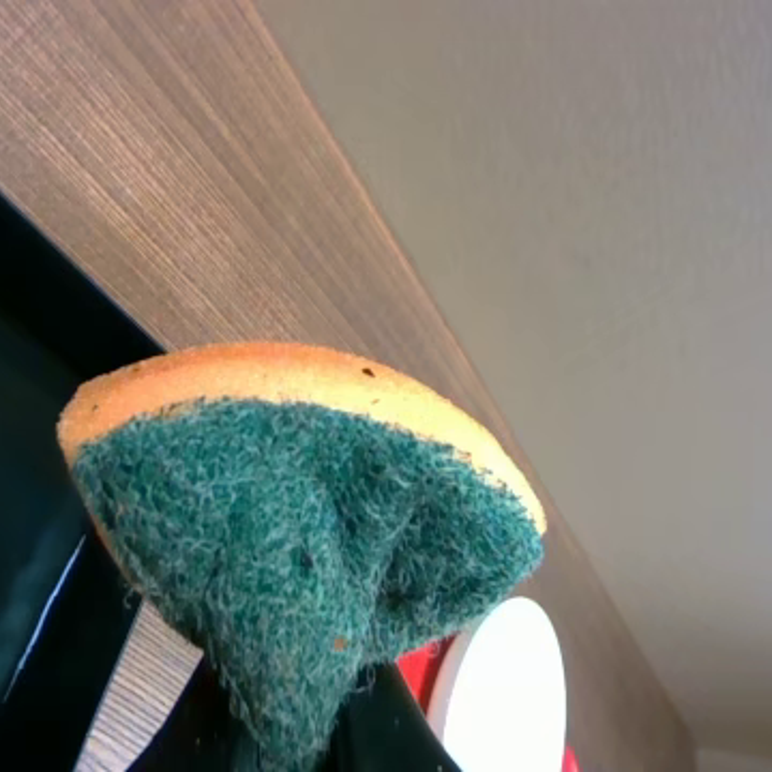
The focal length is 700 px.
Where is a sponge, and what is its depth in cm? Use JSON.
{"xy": [316, 537], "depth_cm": 7.1}
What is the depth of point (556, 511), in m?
0.679
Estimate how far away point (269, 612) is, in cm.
6.9
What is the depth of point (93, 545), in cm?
25.6
